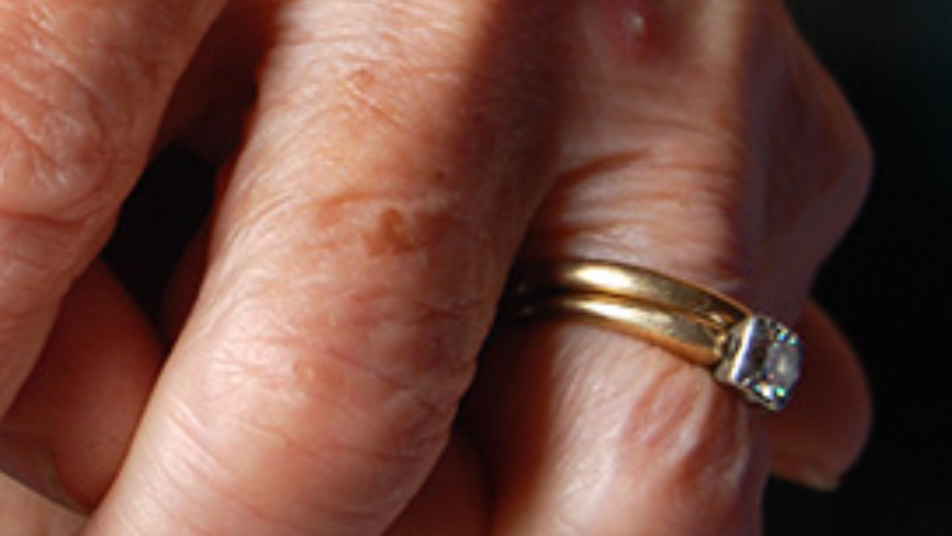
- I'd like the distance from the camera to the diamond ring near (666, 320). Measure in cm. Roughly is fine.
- about 23 centimetres
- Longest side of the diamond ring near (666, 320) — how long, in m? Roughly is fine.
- about 0.02 metres
